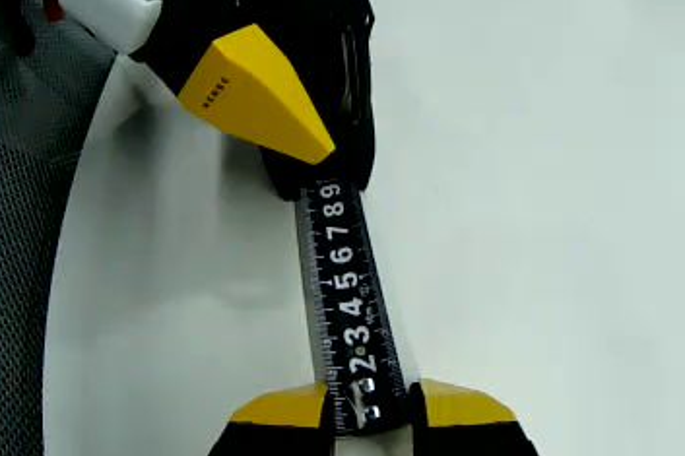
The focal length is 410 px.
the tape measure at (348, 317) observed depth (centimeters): 12.5
